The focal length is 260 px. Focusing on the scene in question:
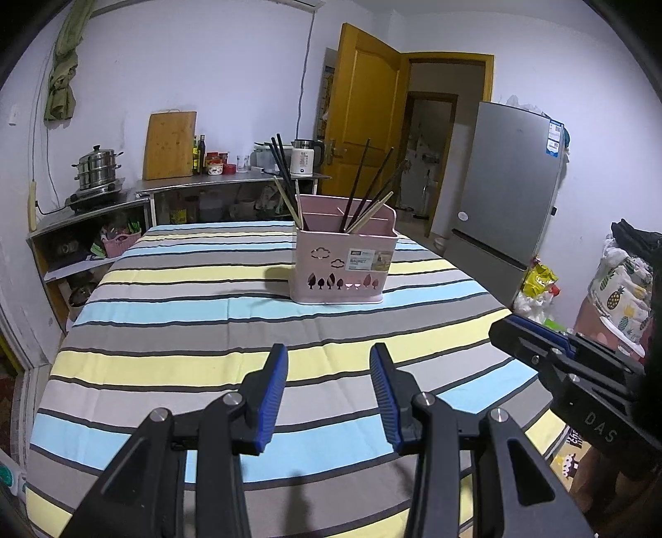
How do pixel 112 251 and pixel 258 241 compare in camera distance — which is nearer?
pixel 258 241

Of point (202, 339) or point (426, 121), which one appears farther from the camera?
point (426, 121)

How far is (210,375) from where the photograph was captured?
0.233m

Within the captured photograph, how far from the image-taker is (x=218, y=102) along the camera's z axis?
124.3 centimetres

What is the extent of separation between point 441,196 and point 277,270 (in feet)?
10.175

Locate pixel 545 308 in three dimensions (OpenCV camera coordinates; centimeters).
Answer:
(123.2, 13.9, 103.7)

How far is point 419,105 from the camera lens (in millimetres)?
2833

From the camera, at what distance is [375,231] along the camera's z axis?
38.0 cm

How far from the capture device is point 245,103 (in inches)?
53.53

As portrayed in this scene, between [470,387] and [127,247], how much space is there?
1.389 metres

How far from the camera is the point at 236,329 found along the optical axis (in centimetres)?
29.9

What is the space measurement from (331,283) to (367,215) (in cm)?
11.0

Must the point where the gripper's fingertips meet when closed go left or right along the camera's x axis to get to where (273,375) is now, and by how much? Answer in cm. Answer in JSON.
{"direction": "left", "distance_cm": 2.1}

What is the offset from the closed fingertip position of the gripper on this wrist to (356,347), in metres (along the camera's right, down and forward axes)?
(0.035, 0.043, 0.172)

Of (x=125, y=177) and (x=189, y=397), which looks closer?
(x=189, y=397)

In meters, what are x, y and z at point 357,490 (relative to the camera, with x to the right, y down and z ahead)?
(0.024, 0.166, 0.155)

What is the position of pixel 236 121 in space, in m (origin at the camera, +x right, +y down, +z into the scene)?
(-0.616, -1.110, 1.395)

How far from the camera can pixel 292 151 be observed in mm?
1466

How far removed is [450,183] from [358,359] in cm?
316.6

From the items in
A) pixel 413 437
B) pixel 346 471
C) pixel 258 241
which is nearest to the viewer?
pixel 413 437

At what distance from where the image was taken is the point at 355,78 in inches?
54.10

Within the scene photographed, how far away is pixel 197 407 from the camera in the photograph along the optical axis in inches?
7.81

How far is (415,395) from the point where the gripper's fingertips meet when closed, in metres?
0.061

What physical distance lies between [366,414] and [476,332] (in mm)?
241

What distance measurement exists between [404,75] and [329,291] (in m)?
2.282

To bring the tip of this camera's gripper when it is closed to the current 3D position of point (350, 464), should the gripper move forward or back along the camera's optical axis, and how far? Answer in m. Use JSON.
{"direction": "forward", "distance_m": 0.046}

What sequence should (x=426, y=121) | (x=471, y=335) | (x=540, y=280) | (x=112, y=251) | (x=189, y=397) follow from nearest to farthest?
(x=189, y=397) → (x=471, y=335) → (x=112, y=251) → (x=540, y=280) → (x=426, y=121)
